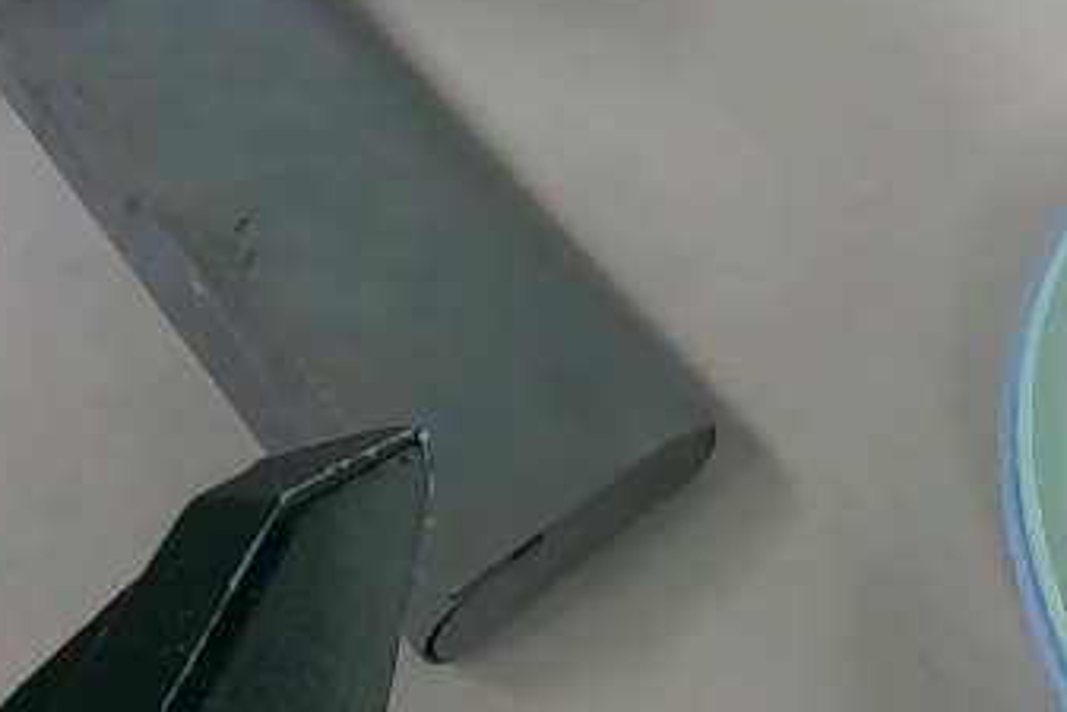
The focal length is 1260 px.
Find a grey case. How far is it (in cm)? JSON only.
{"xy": [346, 261], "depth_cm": 21.5}
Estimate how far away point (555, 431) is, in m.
0.20
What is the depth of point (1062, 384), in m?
0.22
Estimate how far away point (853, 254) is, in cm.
25.0
